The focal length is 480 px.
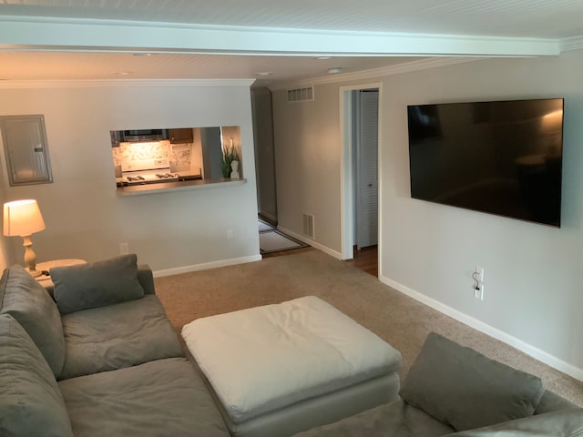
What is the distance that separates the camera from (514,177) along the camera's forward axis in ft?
10.8

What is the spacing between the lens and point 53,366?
2.51 m

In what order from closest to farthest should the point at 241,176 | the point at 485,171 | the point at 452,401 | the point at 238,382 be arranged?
1. the point at 452,401
2. the point at 238,382
3. the point at 485,171
4. the point at 241,176

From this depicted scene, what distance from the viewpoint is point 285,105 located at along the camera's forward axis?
264 inches

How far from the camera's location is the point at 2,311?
251 centimetres

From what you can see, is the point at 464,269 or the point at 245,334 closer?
the point at 245,334

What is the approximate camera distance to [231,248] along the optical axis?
19.0ft

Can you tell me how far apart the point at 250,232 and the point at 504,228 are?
10.0ft

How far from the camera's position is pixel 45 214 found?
4.79 m

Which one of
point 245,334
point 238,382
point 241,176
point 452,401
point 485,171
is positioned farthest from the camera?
point 241,176

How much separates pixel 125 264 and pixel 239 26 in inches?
79.7

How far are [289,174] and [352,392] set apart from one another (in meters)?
4.61

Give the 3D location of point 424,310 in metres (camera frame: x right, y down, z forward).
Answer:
(1.19, 0.82, 4.32)

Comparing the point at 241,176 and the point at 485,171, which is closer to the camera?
the point at 485,171

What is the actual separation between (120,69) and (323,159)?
2.77 meters

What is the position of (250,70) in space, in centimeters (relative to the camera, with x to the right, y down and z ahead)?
(-37, -133, 435)

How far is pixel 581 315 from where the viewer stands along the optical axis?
10.2ft

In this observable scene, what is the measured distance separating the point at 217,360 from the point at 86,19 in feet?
5.71

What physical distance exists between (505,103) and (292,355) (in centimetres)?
219

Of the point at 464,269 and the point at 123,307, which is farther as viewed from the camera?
the point at 464,269

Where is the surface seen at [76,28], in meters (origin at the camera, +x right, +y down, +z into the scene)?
(-0.83, -0.74, 1.88)

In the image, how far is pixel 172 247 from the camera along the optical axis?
5.43m

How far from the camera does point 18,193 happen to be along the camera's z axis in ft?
15.3
